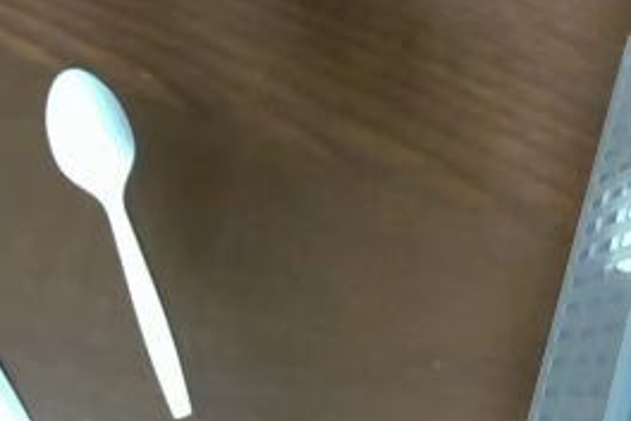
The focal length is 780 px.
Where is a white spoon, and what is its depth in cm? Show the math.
Pixel: (92, 139)
Opposite edges: (68, 70), (183, 415)
Span in pixels = sqrt((183 - 68)^2 + (415 - 70)^2) = 364 px
Real span ≈ 16.8 cm
Distance = focal length * real span / span in pixels = 780 * 16.8 / 364 = 36.0 cm
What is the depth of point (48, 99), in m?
0.361
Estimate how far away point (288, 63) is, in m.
0.382
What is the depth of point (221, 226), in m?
0.363
